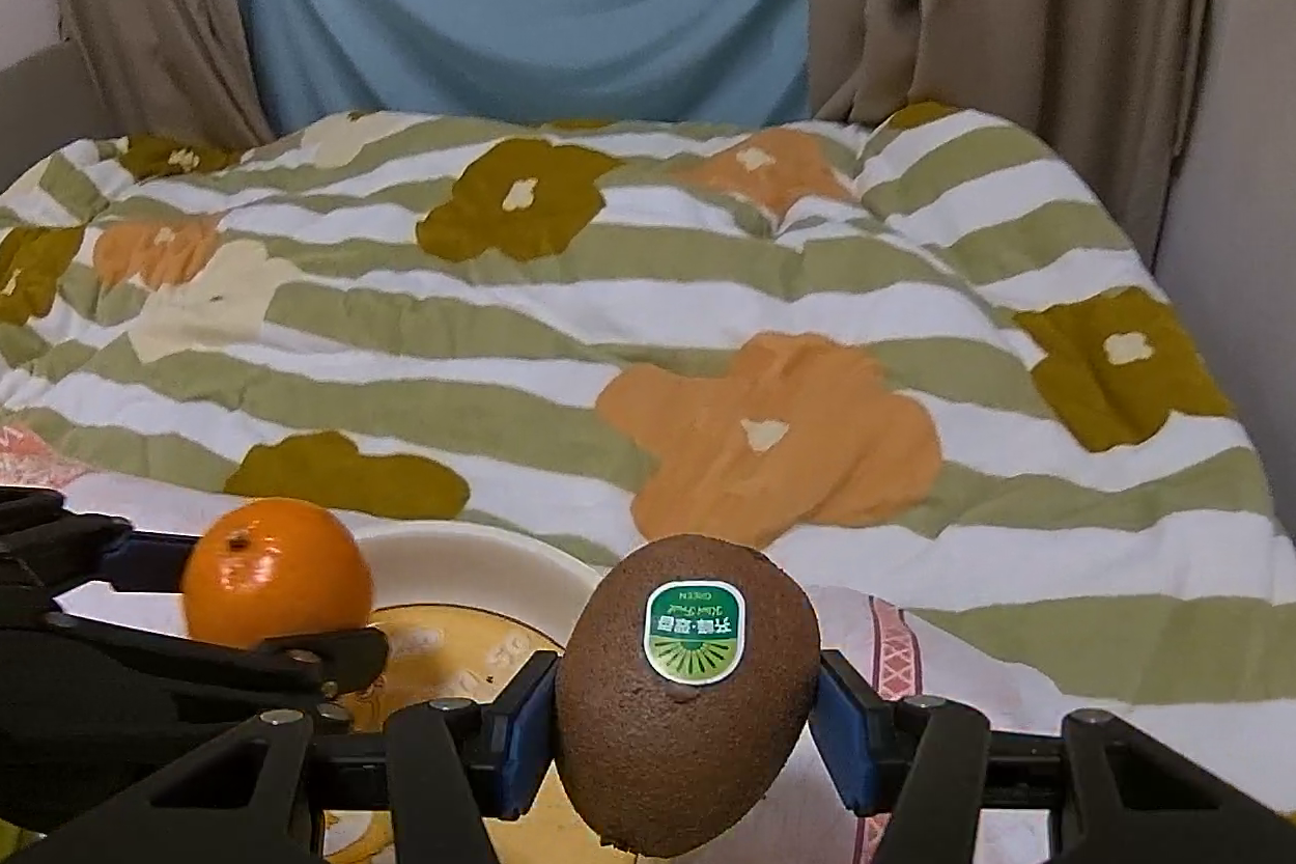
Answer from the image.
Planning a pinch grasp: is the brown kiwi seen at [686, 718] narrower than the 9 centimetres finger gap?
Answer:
Yep
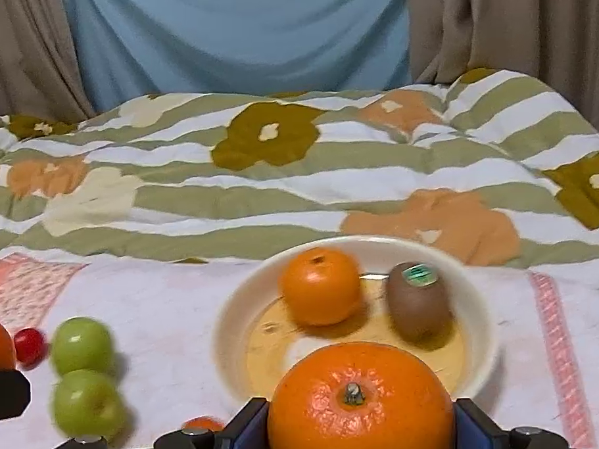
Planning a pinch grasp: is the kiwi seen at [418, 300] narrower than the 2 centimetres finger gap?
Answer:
Nope
